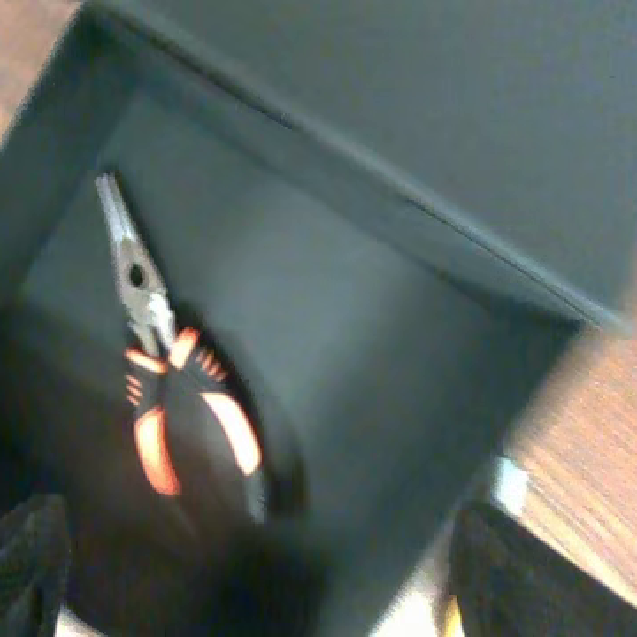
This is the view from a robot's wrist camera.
Checking alignment with the pliers near x=195, y=427: does the arm go left or right? Tell me briefly.
=> Left, as far as I can tell.
How far must you still advance to be level with the pliers near x=195, y=427? [millimeters] Tell me briefly.
=> 149 mm.
